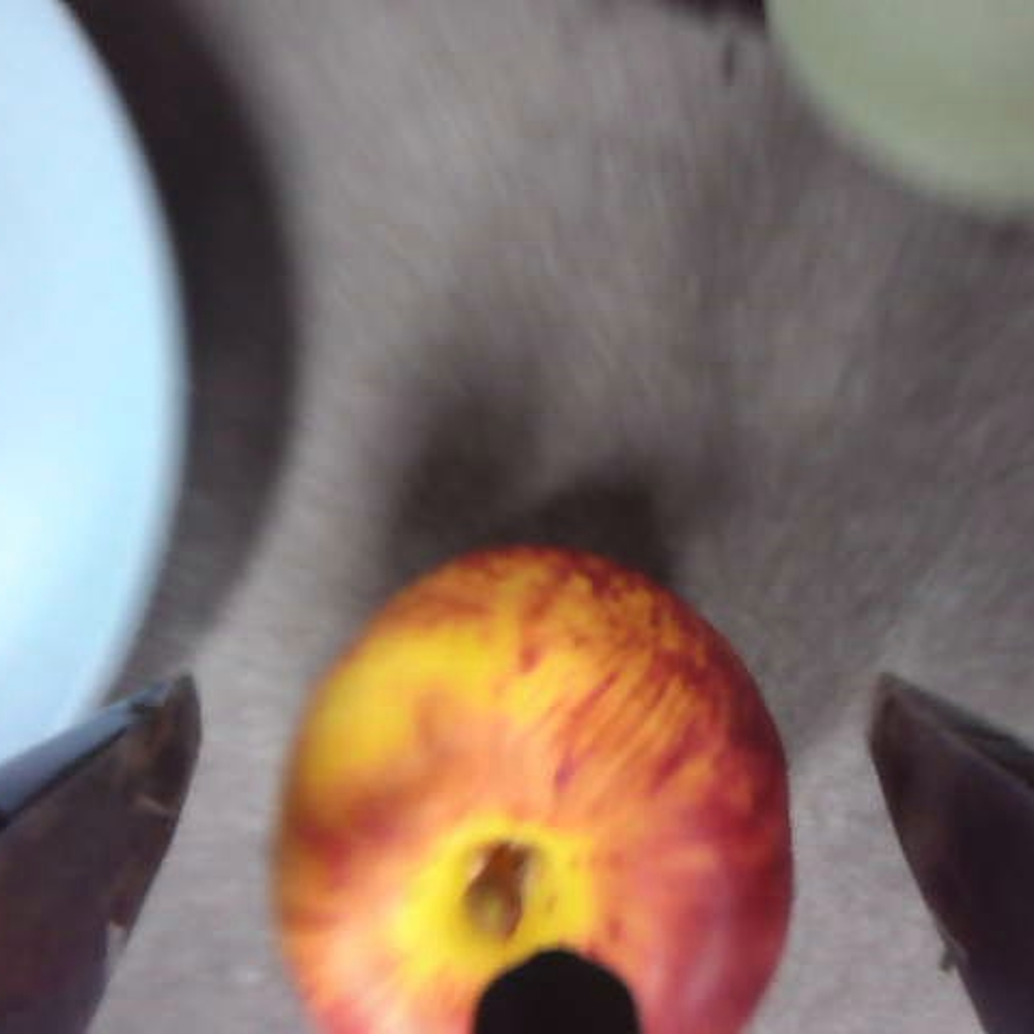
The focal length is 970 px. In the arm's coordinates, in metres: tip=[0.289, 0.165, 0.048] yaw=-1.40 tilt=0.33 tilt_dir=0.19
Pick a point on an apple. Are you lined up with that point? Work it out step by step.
Apple: pixel (535, 787)
Going straight down, the gripper lands at: (539, 701)
Gap right in the image ≈ 0.000 m
Gap up in the image ≈ -0.003 m
Image right, in the arm's axes = (cos(yaw), sin(yaw)) = (cos(-1.40), sin(-1.40)) = (0.170, -0.985)
Image up, in the arm's axes = (-sin(yaw), cos(yaw)) = (0.985, 0.170)
Move = gap right × image right + gap up × image up = 0.000 × (0.170, -0.985) + (-0.003) × (0.985, 0.170) = (-0.003, -0.001) m
Goal = tip + move = (0.289, 0.165) + (-0.003, -0.001) = (0.286, 0.164) m
Distance to move = √((-0.003)² + (-0.001)²) = 0.003 m
Lined up (within 0.02 m)? 0.003 < 0.02, so yes
